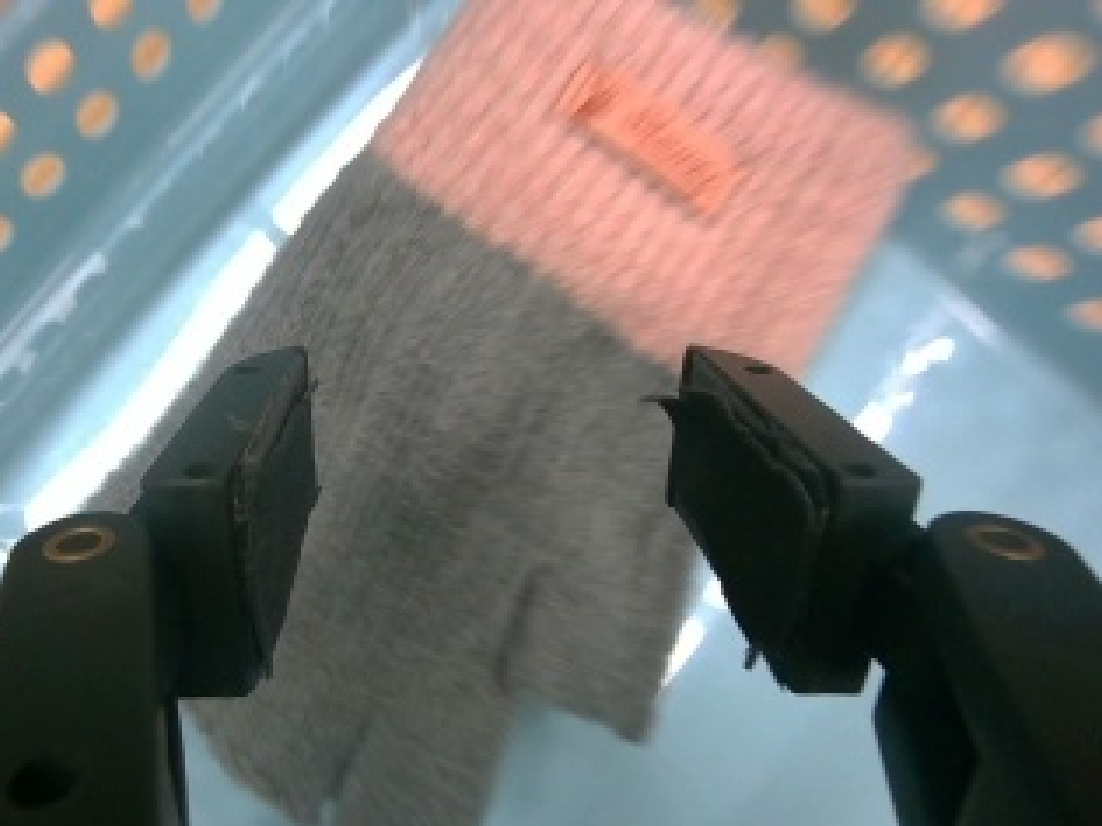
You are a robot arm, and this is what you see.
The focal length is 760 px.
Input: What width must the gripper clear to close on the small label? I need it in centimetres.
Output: Looks like 1.3 centimetres.
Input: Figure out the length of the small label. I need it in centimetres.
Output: close to 3.9 centimetres
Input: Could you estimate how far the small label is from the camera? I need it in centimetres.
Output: That's 15.4 centimetres.
